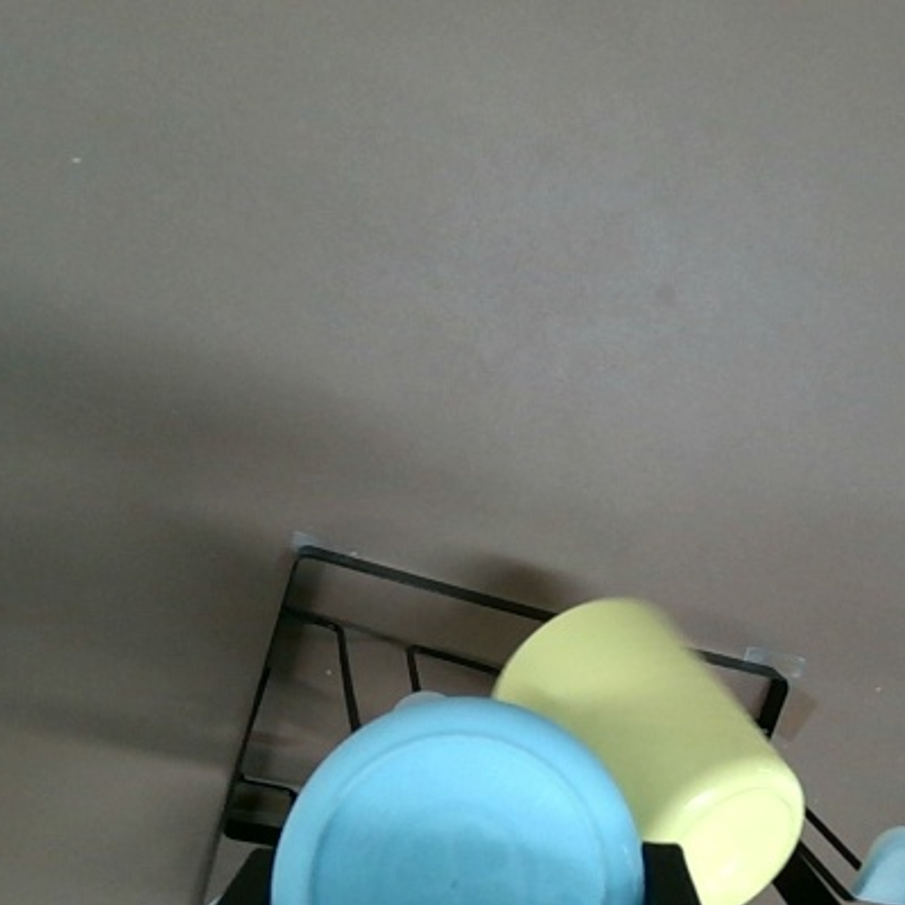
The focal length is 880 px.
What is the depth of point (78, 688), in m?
0.36
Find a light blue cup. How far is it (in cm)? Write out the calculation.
Position in the image: (458, 883)
Edge pixels: (272, 890), (641, 890)
Span in pixels = 641 - 272 = 369 px
Real span: about 5.8 cm
Distance from the camera = focal length * real span / span in pixels = 880 * 5.8 / 369 = 13.8 cm
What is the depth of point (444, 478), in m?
0.37
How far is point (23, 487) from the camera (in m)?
0.34
